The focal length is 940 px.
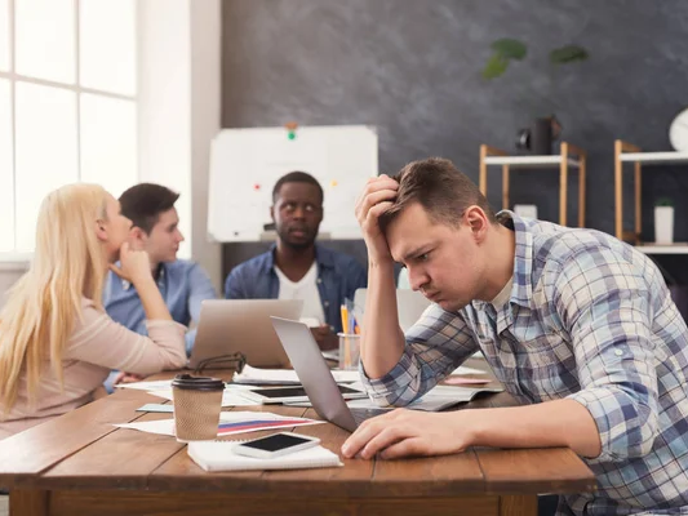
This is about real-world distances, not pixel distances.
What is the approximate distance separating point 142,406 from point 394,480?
0.78 metres

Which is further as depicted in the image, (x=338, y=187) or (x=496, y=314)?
(x=338, y=187)

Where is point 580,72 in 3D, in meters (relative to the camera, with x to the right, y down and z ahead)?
(1.18, -0.92, 4.69)

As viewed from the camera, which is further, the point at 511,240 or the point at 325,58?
the point at 325,58

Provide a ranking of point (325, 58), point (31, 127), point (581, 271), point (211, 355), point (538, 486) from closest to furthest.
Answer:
point (538, 486)
point (581, 271)
point (211, 355)
point (31, 127)
point (325, 58)

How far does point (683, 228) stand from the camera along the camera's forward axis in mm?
4560

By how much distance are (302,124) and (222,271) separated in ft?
2.95

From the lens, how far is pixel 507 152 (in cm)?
478

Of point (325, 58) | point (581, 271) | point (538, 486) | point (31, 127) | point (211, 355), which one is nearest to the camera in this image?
point (538, 486)

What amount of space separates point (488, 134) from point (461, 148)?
0.15 meters

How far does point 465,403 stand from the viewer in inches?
74.3

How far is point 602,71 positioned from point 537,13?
44 cm

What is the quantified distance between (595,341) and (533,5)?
3636 mm

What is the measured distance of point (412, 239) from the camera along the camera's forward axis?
63.9 inches

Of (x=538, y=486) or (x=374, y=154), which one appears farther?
(x=374, y=154)

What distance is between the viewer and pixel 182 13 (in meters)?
4.76

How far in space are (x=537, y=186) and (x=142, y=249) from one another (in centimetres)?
209

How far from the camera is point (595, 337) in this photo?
4.75ft

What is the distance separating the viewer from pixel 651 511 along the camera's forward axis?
5.22ft

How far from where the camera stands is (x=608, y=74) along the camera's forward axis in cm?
466

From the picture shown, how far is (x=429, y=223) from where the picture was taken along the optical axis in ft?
5.29

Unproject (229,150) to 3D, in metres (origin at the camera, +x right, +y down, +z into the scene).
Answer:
(-0.58, -0.54, 4.74)

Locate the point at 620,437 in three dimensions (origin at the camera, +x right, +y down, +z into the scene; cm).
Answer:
(40, 26, 136)
